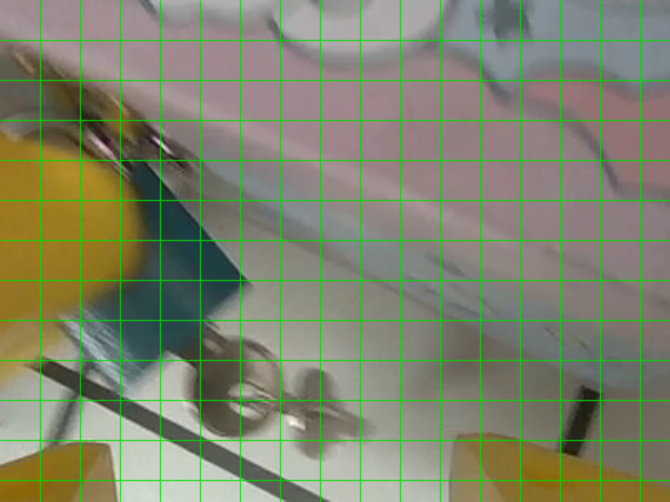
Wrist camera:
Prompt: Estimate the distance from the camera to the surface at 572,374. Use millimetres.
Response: About 160 millimeters

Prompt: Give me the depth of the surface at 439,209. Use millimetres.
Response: About 84 millimeters

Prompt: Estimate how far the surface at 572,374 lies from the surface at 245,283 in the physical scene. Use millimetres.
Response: About 70 millimeters

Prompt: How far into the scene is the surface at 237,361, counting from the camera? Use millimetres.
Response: About 123 millimeters

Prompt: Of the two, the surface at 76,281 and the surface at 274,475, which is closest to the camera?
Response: The surface at 76,281

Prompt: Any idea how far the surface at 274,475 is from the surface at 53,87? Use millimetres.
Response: About 96 millimeters

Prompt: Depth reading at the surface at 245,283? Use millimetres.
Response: About 123 millimeters

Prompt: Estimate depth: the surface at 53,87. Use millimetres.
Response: About 113 millimeters

